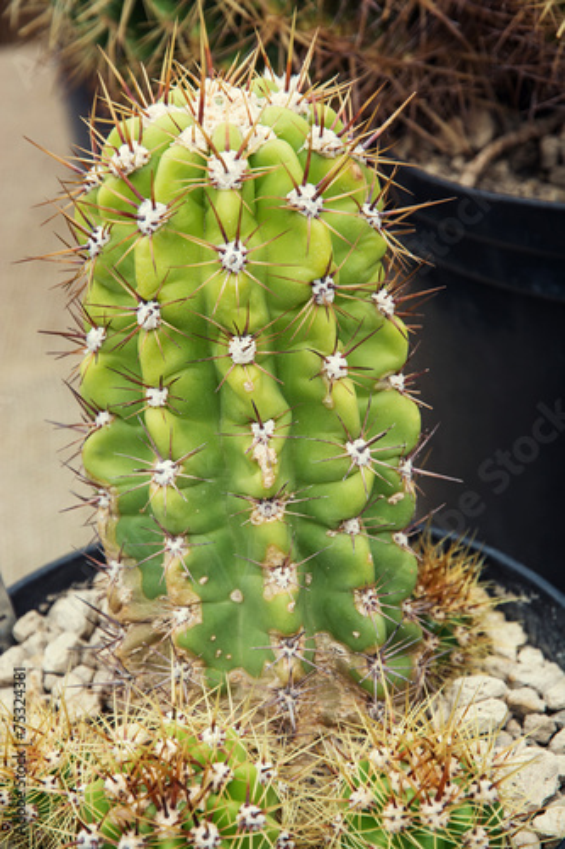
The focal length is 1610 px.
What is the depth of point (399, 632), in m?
0.305
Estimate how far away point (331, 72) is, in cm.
42.1
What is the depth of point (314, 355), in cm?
27.6
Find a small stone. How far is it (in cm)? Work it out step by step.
Location: (475, 690)
Edges: (447, 693), (506, 686)
Apparent size = sqrt((506 - 447)^2 + (693 - 686)^2) = 59 px
Real size: about 1.2 cm
Depth = focal length * real size / apparent size = 1610 * 1.2 / 59 = 32.7 cm
